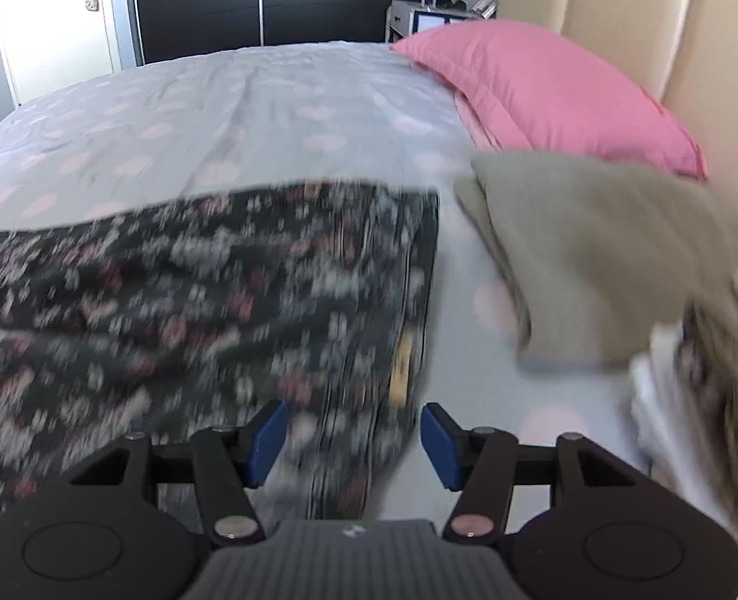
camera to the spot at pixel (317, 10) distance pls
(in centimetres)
Around 177.7 centimetres.
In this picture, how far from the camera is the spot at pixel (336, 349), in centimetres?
Around 31.7 centimetres.
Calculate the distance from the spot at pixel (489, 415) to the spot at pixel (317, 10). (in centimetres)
Around 228.5 centimetres.
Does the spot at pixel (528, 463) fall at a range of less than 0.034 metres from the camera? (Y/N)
N.
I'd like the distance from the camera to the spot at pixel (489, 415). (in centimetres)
Around 29.7 centimetres.
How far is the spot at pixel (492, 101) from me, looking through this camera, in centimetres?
Around 64.9 centimetres.
